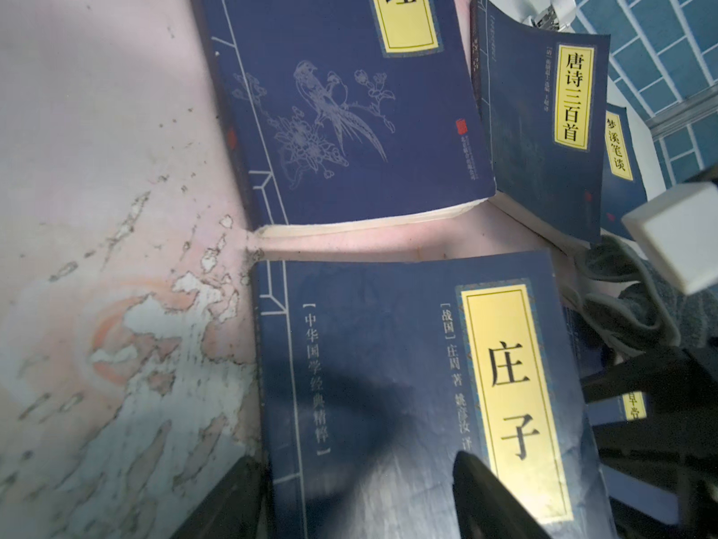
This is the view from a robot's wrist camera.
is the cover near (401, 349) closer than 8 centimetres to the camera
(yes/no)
No.
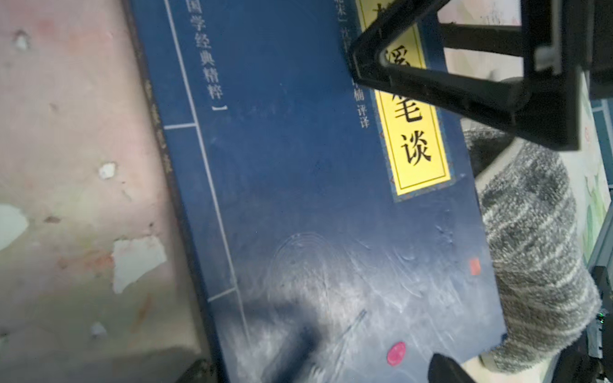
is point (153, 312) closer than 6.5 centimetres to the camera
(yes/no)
No.
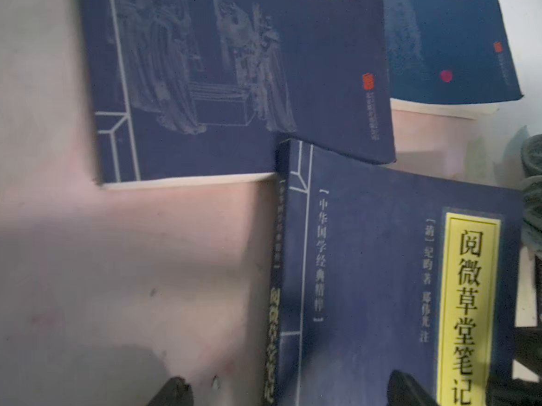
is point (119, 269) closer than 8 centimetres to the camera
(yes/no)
No.
